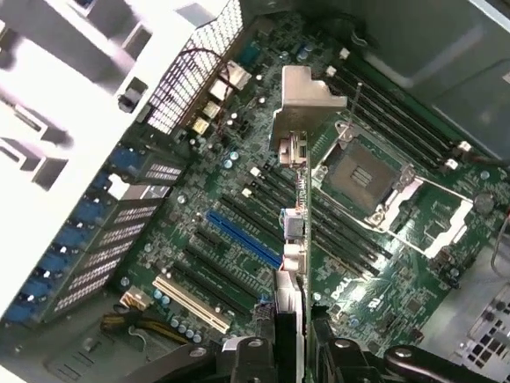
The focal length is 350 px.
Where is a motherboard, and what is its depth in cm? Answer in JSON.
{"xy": [404, 215], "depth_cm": 34.1}
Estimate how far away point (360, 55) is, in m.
0.329
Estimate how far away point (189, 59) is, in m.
0.229
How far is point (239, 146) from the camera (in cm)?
33.6
